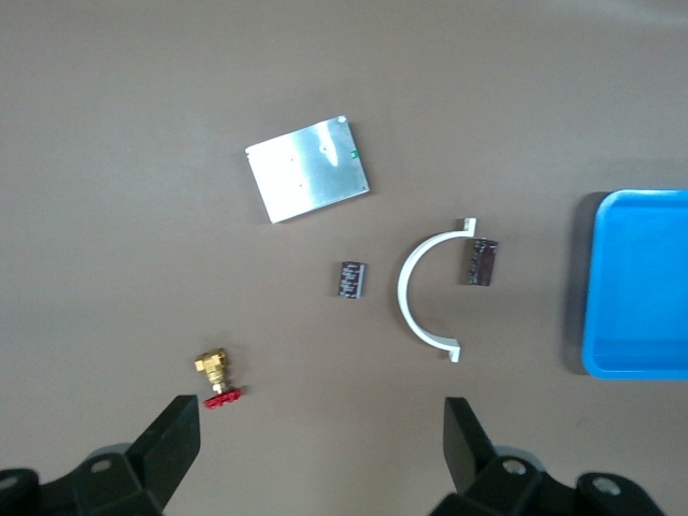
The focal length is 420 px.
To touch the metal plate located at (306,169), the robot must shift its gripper 41 millimetres to the left, 147 millimetres up and 371 millimetres forward.
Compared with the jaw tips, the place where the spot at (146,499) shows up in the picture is lower.
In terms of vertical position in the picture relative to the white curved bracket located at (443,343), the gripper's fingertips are further down.
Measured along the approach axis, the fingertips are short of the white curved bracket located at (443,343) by 404 millimetres.
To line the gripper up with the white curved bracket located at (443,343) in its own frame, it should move 142 millimetres to the right and 85 millimetres down.
